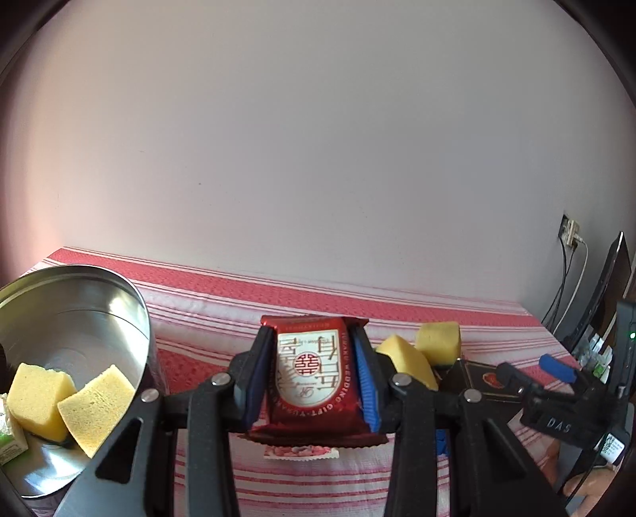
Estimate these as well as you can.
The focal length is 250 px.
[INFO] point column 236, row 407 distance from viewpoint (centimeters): 6.9
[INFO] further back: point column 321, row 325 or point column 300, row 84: point column 300, row 84
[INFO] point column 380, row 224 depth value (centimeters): 36.8
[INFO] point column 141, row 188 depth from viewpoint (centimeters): 30.5
